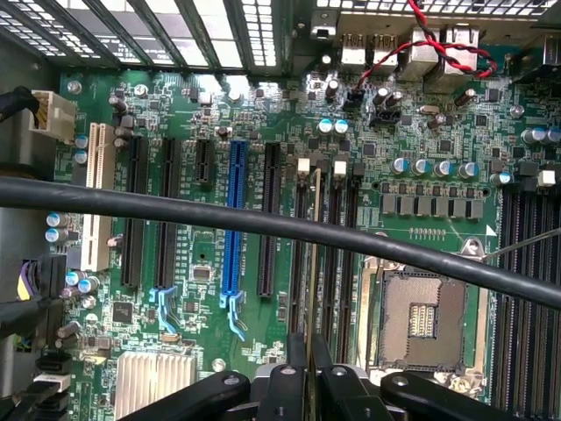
Q: How far is it from the CPU socket at pixel (422, 316) over to the surface at (446, 241), in cm?
A: The distance is about 4.7 cm.
Q: Depth of the CPU socket at pixel (422, 316) from the viewer, in cm?
A: Close to 20.7 cm.
Q: i need the depth for the surface at (245, 253)
In cm, please.
A: Estimated at 21.1 cm.
Q: Is the surface at (422, 193) at less than 40 cm from the camera?
A: Yes.
Q: How far into the scene is the surface at (159, 194), counting from the camera, in cm?
A: The camera is 20.8 cm from the surface at (159, 194).
Q: How far is the surface at (131, 304) to the surface at (287, 244), in cm?
A: ~10.4 cm
Q: What's the camera's distance to the surface at (131, 304), in cm?
A: Approximately 21.1 cm.
